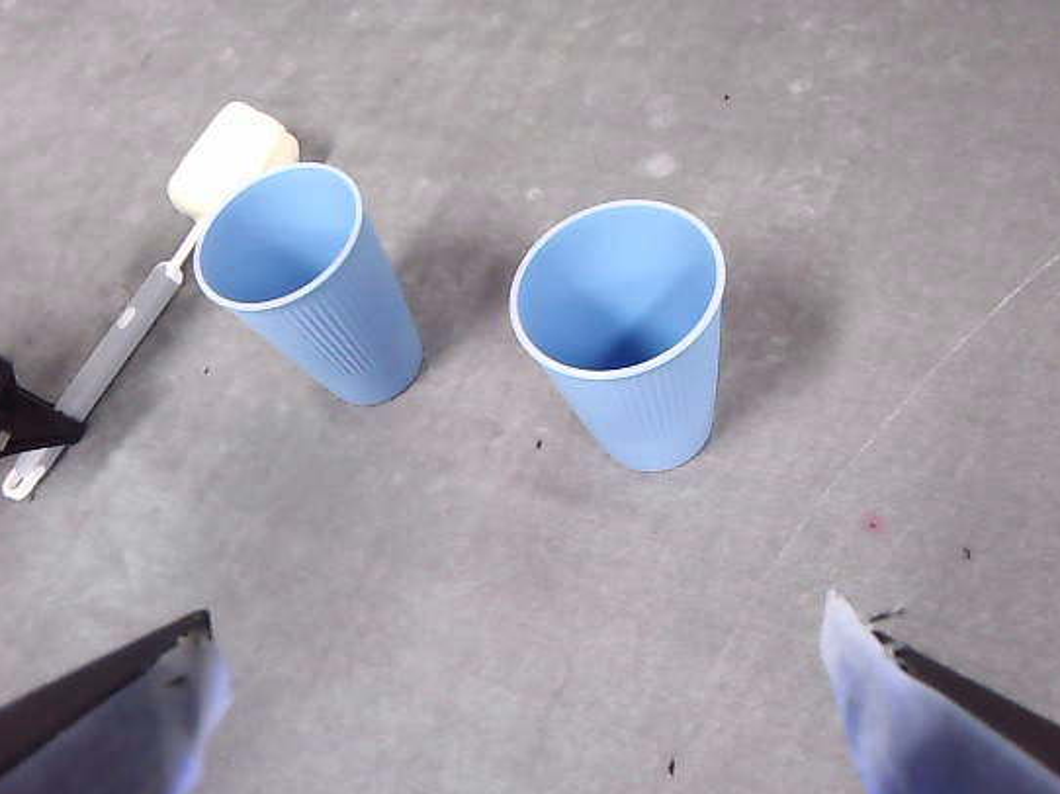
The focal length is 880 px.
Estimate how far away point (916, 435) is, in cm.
38.8
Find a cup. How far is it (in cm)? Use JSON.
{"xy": [618, 292], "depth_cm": 38.9}
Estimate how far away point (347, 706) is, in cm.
40.4
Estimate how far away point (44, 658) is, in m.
0.460
